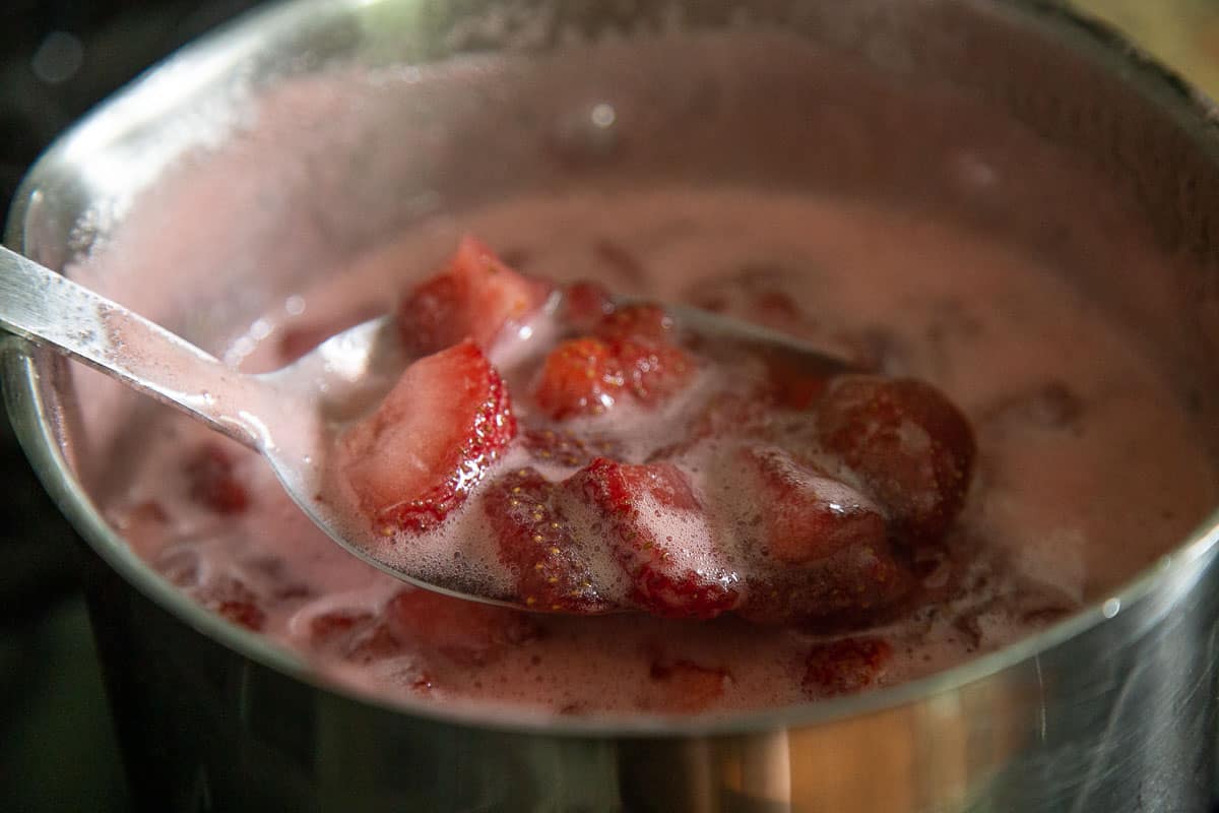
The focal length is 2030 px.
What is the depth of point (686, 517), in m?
0.257
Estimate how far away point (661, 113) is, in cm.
34.1
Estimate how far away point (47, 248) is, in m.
0.274
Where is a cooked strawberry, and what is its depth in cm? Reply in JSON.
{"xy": [429, 440], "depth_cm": 26.2}
